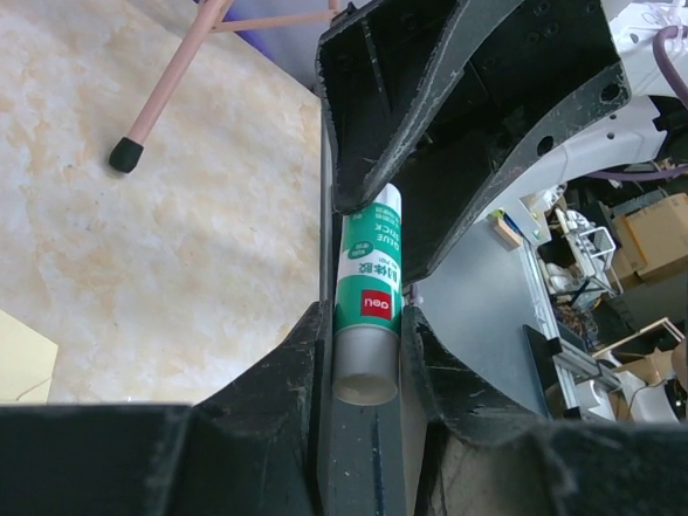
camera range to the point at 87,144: 40 cm
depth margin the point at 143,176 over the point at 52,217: 7 cm
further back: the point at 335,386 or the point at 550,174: The point at 550,174
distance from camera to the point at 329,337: 13 cm
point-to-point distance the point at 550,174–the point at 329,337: 41 cm
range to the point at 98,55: 45 cm
